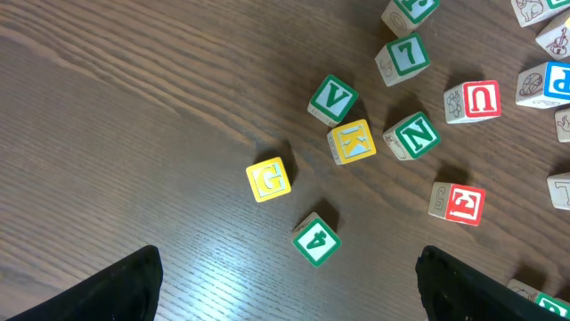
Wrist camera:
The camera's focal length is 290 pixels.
Input: If the green block at x=416, y=133 were slid straight up to the top edge of the photo, would it still be in the right half?
Output: yes
Input: With scissors working down from the picture's top, which of the yellow block at x=268, y=178 or the green-edged block at x=317, y=242 do they reach first?
Output: the yellow block
Input: If I nudge the green block at x=416, y=133 away from the yellow block at x=268, y=178, which way does it travel in the photo, right or left?
Output: right
